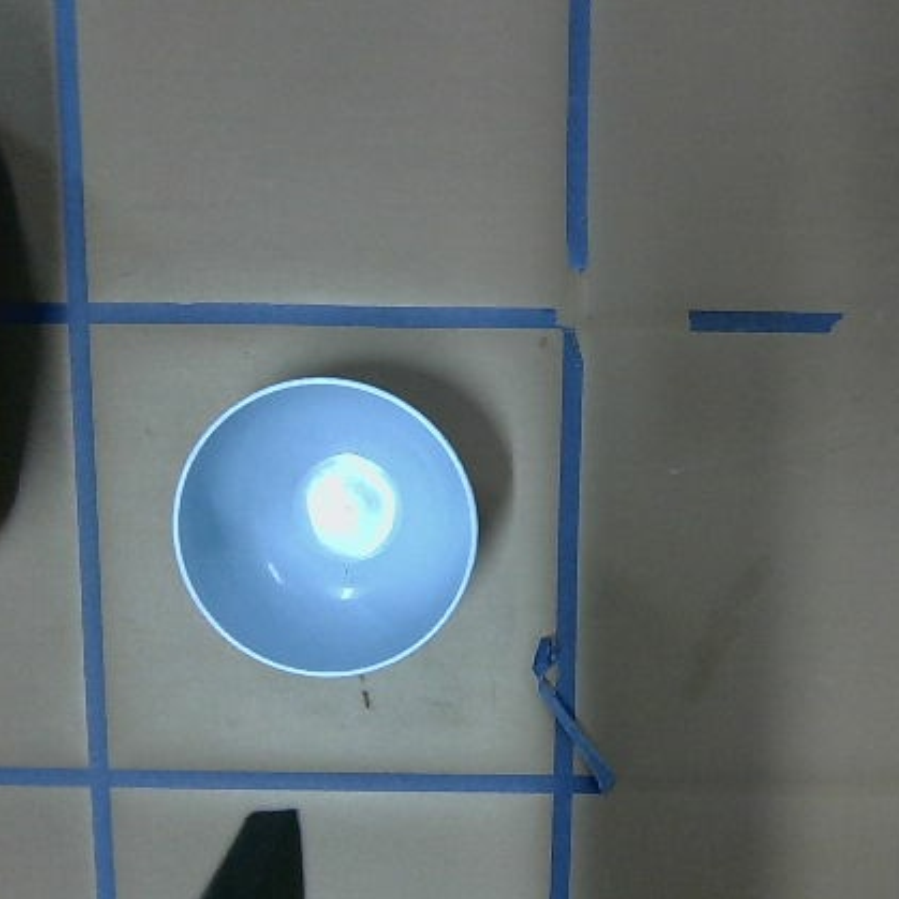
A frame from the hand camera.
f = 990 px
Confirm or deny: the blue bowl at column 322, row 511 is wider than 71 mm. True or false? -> True.
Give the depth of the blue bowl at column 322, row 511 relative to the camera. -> 0.49 m.
